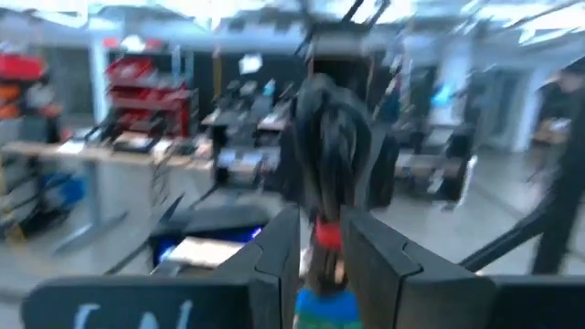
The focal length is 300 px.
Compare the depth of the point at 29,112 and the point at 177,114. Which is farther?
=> the point at 177,114
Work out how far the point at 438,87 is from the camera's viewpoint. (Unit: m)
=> 3.94 metres
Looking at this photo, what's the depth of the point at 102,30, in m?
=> 4.10 metres
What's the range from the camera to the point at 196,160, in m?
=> 1.86 metres
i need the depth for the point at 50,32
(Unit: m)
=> 4.02 metres
